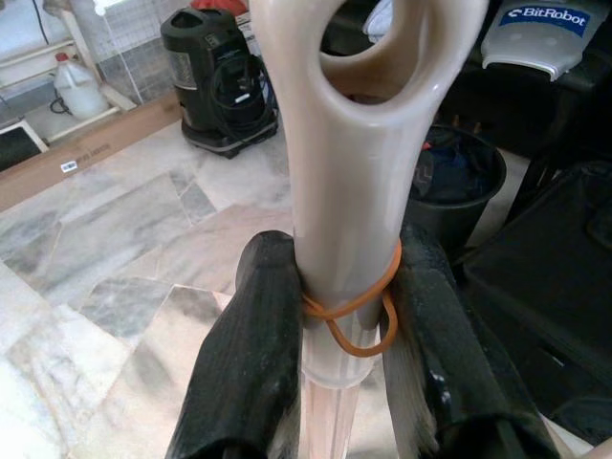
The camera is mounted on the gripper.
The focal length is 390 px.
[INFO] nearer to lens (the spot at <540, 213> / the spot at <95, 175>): spot at <540, 213>
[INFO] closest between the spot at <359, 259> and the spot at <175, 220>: spot at <359, 259>
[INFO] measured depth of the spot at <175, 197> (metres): 1.24
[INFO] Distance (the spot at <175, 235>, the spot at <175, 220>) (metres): 0.06
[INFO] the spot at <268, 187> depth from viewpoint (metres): 1.23
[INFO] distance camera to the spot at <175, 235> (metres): 1.13
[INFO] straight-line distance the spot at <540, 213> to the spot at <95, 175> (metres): 1.34
